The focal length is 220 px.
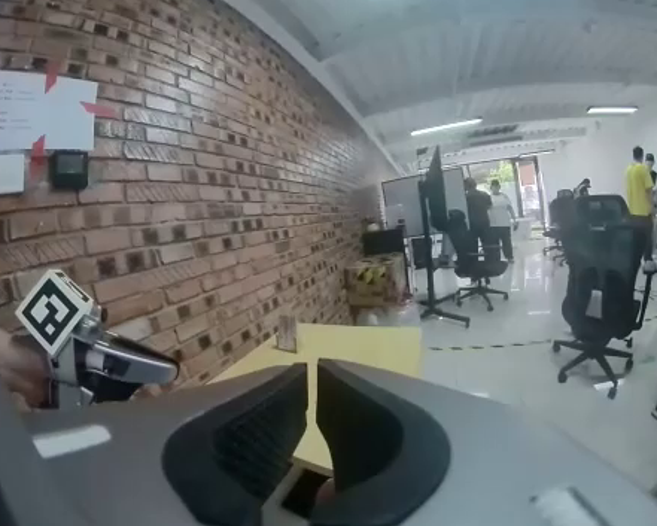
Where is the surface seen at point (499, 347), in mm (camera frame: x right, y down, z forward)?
(1440, 718, 1613)

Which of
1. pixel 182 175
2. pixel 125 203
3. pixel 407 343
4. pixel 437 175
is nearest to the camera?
pixel 125 203

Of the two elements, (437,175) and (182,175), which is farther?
(437,175)

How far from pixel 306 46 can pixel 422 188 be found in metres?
1.806

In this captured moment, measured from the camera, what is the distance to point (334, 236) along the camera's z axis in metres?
1.671

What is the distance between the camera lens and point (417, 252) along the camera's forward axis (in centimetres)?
339.7

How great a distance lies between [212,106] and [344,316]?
1.569m

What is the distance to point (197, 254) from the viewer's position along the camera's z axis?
2.172 ft

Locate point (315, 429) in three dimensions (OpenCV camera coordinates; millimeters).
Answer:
(-25, 377, 447)

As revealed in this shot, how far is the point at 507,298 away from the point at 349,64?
10.824 ft

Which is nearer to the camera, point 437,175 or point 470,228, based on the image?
point 437,175

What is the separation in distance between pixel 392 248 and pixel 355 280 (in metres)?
0.657

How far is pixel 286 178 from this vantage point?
1.150m

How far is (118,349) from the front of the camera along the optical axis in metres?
0.186

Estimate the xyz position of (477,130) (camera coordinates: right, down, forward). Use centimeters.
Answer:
(321.0, -275.2, 391.2)

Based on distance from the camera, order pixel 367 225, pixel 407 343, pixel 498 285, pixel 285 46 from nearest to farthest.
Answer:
pixel 407 343
pixel 285 46
pixel 367 225
pixel 498 285

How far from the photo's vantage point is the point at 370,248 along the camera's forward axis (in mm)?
2290

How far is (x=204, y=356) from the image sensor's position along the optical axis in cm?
65.6

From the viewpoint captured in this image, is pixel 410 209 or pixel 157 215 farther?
pixel 410 209

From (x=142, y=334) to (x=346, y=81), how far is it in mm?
3150

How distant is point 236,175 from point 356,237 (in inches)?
57.37

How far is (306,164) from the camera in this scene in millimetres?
1353

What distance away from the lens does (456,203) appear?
111.53 inches
